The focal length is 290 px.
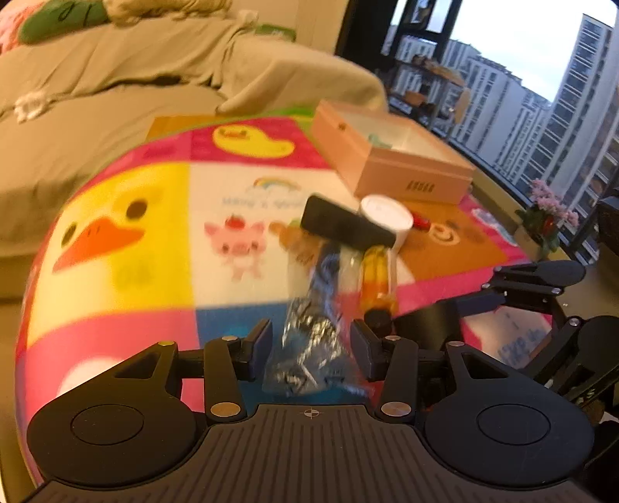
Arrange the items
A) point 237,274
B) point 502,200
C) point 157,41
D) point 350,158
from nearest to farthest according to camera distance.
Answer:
point 237,274, point 350,158, point 157,41, point 502,200

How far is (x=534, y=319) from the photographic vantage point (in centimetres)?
25.4

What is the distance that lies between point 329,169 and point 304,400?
315 millimetres

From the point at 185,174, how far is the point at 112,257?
137 mm

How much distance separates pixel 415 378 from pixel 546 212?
6.139 ft

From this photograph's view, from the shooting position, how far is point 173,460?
0.137ft

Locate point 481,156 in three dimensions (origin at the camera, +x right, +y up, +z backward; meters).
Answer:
(1.536, 0.884, -2.156)

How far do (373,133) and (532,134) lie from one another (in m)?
2.250

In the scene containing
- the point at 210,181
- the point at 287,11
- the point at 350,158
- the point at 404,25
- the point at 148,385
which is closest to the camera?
the point at 148,385

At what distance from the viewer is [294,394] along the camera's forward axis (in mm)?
152

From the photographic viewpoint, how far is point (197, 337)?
0.172m

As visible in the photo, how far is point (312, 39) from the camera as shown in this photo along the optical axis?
0.816 m

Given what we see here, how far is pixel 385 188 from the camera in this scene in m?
0.357

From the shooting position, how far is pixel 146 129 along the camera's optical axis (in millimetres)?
524

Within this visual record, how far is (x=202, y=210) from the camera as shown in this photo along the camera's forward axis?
0.848 feet

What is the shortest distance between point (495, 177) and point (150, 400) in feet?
8.277

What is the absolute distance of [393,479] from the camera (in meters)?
0.040

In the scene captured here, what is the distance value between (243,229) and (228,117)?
0.330 m

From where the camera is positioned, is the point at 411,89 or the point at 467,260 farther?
the point at 411,89

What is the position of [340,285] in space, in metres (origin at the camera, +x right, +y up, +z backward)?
(0.023, -0.024, -0.224)

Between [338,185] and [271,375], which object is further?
[338,185]

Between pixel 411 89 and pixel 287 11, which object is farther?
pixel 411 89

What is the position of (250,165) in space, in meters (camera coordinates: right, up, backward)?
(-0.074, 0.112, -0.345)
